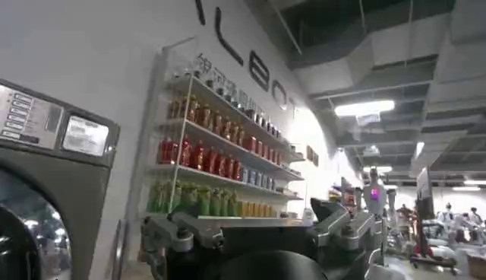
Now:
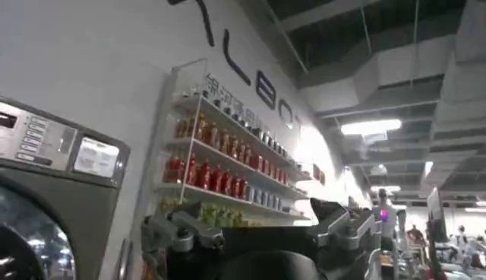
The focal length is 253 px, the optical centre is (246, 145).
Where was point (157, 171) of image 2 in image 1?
[150, 152]
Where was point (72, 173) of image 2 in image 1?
[61, 152]
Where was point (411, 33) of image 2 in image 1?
[406, 11]
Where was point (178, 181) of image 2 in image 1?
[172, 162]
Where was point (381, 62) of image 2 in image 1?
[376, 41]
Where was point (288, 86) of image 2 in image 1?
[282, 67]
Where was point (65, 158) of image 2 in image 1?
[53, 136]
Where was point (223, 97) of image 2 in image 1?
[216, 78]
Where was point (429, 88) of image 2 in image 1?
[422, 69]
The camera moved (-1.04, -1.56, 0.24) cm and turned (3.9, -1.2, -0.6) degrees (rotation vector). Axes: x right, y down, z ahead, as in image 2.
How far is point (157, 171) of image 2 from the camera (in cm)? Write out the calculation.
Same point in image 1: (150, 152)
Lens distortion: small
Without the rotation = (150, 152) rotated by (-3.9, 1.2, 0.6) degrees = (155, 168)
Shift in y = 168 - 171 = -3 px, too small to triangulate
Depth by eye ≈ 183.1 cm
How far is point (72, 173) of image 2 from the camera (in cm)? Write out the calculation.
Same point in image 1: (61, 152)
Lens distortion: small
Without the rotation = (61, 152) rotated by (-3.9, 1.2, 0.6) degrees = (68, 167)
Shift in y = 167 - 173 = -6 px, too small to triangulate
Depth by eye ≈ 59.8 cm
